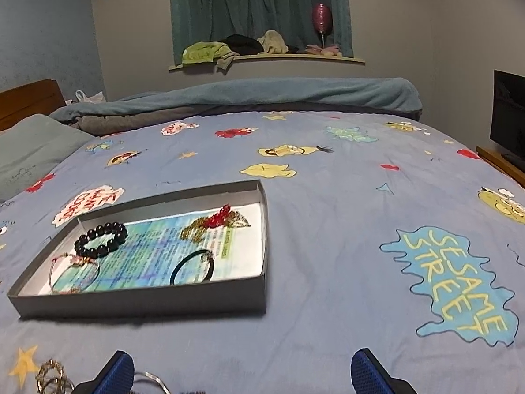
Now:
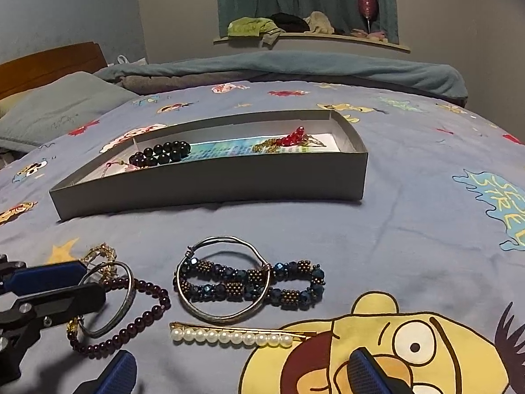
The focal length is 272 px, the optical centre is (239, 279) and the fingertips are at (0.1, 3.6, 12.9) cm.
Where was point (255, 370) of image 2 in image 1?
out of view
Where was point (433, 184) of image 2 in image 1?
[353, 265]
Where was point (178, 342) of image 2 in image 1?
out of view
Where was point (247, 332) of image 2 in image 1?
out of view
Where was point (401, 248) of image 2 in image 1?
[290, 372]
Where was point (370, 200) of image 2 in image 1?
[277, 305]
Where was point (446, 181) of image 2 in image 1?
[370, 256]
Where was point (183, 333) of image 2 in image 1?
out of view
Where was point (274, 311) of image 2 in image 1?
out of view
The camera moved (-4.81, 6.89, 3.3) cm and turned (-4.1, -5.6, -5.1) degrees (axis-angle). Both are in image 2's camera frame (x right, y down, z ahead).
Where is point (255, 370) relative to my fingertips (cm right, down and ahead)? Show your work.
In image 1: out of view, so can't triangulate
Depth ≈ 11.1 cm
Right of the camera ≈ 0.7 cm
Down from the camera ≈ 3.9 cm
From the fingertips = (right, down, depth) − fingertips = (0.7, 3.9, 11.1) − (0.1, 3.6, 12.9) = (0.6, 0.3, -1.8) cm
Between the fingers? yes
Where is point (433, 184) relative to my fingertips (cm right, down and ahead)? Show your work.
In image 1: (353, 265)
Lens distortion: too large to triangulate
Depth ≈ 19.3 cm
Right of the camera ≈ 17.9 cm
Down from the camera ≈ -8.7 cm
From the fingertips = (right, down, depth) − fingertips = (17.9, -8.7, 19.3) − (0.1, 3.6, 12.9) = (17.8, -12.3, 6.4) cm
Between the fingers? no
